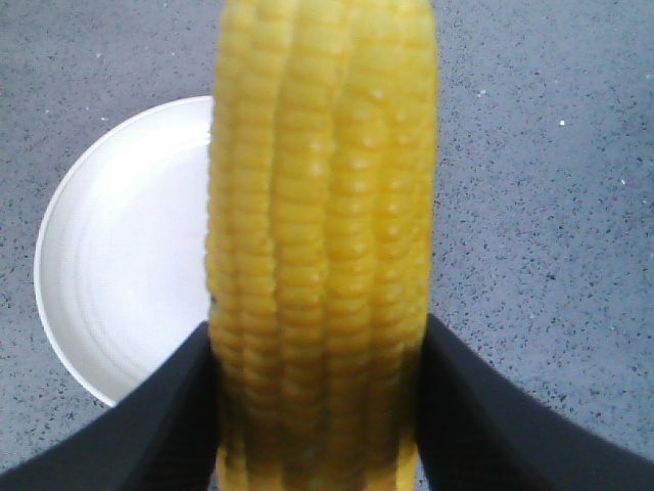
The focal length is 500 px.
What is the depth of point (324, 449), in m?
0.10
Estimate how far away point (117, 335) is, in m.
0.29
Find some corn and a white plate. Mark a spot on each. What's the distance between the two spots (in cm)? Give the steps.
Corn: at (323, 148), depth ≈ 8.6 cm
White plate: at (119, 266), depth ≈ 31.0 cm
Difference in the image plane ≈ 12.7 cm
Depth difference = 31.0 − 8.6 = 22.4 cm
Distance = √(difference in the image plane² + depth difference²) = √(12.7² + 22.4²) = 25.7 cm
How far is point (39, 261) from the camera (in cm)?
28.9
